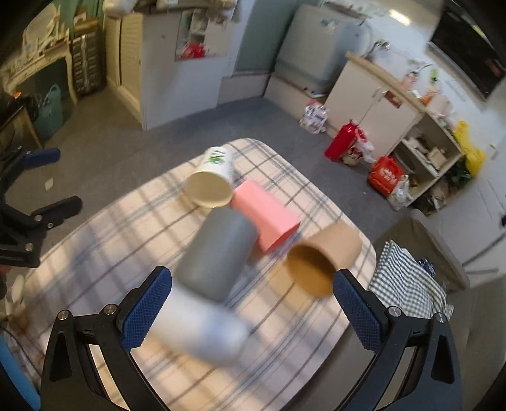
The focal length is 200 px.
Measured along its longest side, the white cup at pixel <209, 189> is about 9 cm.
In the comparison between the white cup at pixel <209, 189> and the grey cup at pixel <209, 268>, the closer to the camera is the grey cup.
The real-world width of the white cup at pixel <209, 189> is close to 6 cm.
